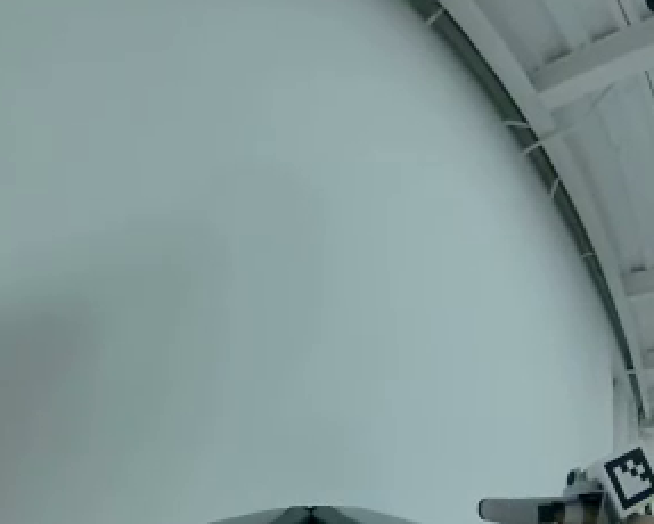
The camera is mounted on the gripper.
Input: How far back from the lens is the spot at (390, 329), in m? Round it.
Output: It's roughly 0.59 meters from the lens.
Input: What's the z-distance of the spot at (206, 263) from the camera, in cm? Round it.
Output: 41 centimeters, roughly.
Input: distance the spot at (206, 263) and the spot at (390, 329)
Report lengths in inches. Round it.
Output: roughly 13 inches
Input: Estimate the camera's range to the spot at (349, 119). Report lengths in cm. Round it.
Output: 71 centimeters, roughly.
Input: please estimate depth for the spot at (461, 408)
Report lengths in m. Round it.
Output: About 0.67 meters from the camera.
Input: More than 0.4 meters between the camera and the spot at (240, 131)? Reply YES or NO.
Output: YES.
